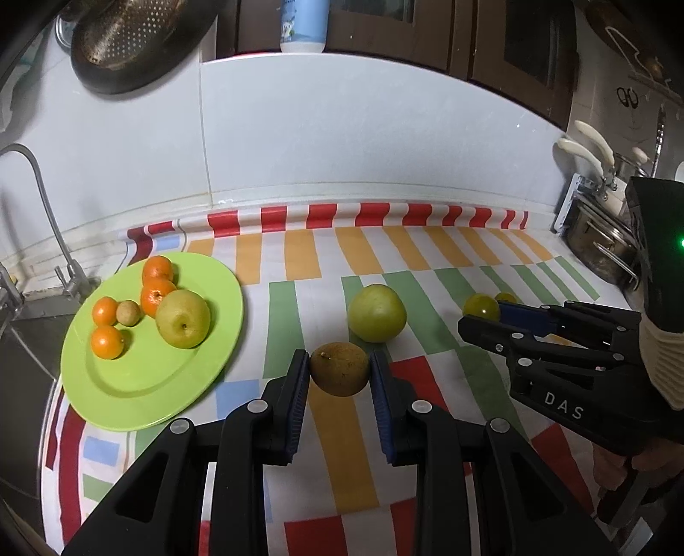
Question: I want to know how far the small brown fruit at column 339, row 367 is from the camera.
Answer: 4.3 in.

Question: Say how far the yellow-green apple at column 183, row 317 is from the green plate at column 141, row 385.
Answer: 3.0 in.

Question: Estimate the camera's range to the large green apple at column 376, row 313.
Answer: 7.9 in.

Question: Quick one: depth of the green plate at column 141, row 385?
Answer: 6.5 in.

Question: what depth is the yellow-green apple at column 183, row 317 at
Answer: 7.1 in.

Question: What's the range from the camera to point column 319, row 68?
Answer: 9.3 in.

